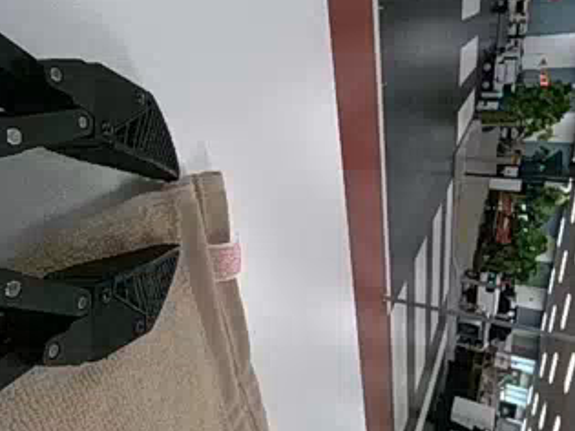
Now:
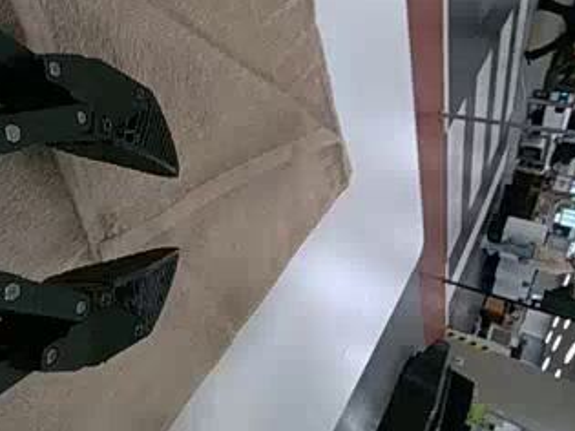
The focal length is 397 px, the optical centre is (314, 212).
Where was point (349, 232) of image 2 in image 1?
out of view
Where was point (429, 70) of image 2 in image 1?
[372, 255]
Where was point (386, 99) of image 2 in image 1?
[331, 391]
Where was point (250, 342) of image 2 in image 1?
out of view
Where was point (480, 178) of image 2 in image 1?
[424, 354]
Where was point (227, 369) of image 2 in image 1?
out of view
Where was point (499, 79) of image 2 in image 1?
[434, 261]
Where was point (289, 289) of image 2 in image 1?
out of view
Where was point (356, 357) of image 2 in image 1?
out of view
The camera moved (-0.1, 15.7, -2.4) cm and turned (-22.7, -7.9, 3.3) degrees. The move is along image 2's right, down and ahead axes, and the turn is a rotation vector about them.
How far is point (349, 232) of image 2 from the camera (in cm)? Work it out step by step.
Same point in image 1: out of view, so can't triangulate
Depth by eye ≈ 52.0 cm
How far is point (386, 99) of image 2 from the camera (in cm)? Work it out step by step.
Same point in image 1: (331, 391)
Lens distortion: small
Corrected for the turn = (331, 391) rotated by (22.7, 7.9, -3.3) degrees = (388, 221)
Shift in y = 221 − 99 = 122 px
Pixels from centre = 221 − 212 = 9 px
Depth = (focal length × move down − pixels from centre × move ahead) ÷ shift = (397 × 15.7 − 9 × (-2.4)) ÷ 122 = (6232.9 − (-21.6)) ÷ 122 = 6254.5 ÷ 122 = 51.3 cm
